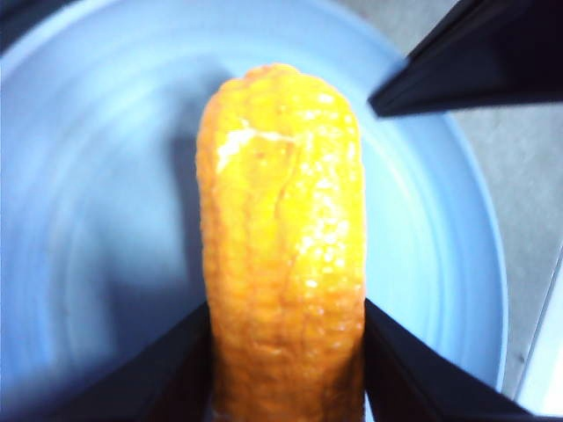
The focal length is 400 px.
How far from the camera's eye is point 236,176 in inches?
3.82

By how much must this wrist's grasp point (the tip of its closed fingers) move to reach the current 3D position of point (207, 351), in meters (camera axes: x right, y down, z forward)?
(-0.022, 0.007, -0.018)

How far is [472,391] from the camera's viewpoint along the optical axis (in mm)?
73

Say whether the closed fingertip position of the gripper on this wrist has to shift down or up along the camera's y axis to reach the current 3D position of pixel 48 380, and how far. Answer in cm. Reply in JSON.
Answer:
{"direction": "down", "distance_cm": 2.0}

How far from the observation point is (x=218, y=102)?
0.331 feet

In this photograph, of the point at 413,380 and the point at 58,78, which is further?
the point at 58,78

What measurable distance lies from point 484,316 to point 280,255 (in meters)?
0.149

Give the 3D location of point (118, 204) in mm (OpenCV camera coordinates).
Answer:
(-57, -2, 135)

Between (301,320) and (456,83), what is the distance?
0.330ft

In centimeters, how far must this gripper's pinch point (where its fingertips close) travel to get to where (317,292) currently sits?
3.4

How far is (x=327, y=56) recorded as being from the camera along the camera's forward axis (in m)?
0.172

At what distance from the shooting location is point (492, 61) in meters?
0.126

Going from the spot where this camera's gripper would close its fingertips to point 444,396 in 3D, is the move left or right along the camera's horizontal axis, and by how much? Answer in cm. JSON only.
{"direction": "right", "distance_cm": 2.7}

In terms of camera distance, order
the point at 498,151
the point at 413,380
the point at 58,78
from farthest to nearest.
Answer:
the point at 498,151, the point at 58,78, the point at 413,380

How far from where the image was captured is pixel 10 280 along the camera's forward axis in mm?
110

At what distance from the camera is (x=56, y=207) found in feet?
0.399

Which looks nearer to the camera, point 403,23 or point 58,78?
point 58,78

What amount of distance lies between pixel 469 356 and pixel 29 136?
0.197 meters

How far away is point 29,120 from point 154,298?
2.65 inches

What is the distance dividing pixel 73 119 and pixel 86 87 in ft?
0.036

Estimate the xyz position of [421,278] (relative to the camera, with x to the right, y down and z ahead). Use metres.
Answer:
(0.064, 0.032, 0.193)

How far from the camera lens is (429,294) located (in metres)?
0.192

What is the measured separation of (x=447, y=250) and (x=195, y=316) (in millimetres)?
138

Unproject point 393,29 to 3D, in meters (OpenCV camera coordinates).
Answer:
(0.093, -0.161, 0.354)

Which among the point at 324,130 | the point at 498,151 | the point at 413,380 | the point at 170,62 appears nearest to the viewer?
the point at 413,380

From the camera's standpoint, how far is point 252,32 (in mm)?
153

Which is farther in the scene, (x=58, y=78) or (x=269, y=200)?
(x=58, y=78)
